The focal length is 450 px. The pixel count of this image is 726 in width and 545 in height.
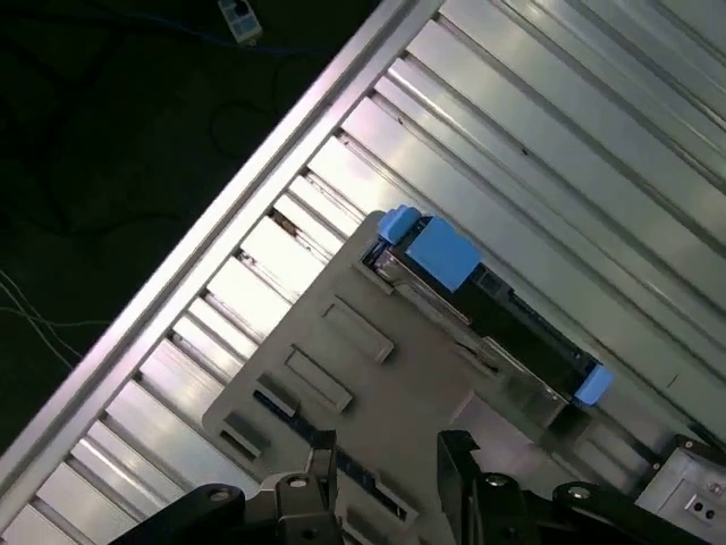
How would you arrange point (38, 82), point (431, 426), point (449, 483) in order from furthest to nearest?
point (38, 82) > point (431, 426) > point (449, 483)

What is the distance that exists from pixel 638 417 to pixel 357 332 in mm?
224

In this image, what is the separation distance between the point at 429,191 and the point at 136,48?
1.17 m

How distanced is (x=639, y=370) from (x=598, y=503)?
281 millimetres

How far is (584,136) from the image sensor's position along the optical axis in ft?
1.14

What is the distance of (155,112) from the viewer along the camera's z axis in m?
1.17

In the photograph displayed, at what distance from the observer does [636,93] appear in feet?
1.14

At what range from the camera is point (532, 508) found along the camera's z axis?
0.11 m

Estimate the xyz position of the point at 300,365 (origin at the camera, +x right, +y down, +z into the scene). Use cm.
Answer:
(-4.3, 6.3, 32.3)

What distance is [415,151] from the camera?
1.136 ft

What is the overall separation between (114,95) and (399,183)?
1134mm

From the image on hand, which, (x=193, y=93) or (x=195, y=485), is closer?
(x=195, y=485)

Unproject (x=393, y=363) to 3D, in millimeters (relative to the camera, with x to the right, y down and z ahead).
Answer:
(24, 63, 331)

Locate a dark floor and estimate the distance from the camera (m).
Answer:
(112, 136), 1.164 m

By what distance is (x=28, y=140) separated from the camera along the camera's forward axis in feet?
3.81

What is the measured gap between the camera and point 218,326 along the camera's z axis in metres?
0.34

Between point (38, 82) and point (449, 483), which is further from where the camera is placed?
point (38, 82)

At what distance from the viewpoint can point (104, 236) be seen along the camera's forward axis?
45.85 inches
